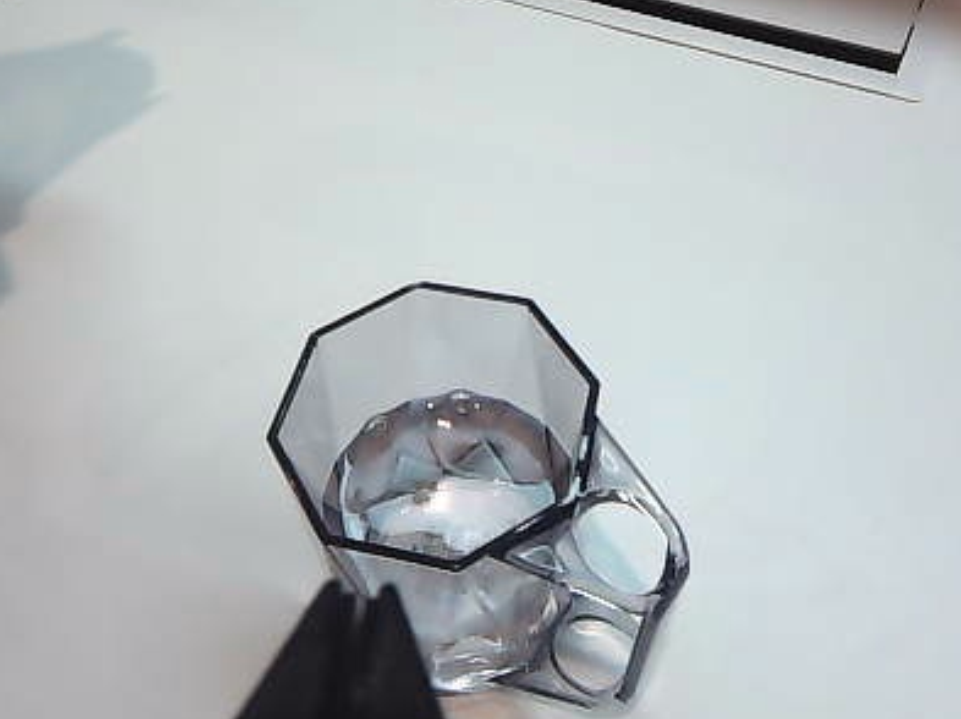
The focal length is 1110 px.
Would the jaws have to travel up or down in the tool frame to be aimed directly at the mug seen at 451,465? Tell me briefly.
You'd move down.
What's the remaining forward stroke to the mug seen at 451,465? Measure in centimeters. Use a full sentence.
The forward distance from the fingertips along the approach axis to the mug seen at 451,465 is 19.1 centimeters.
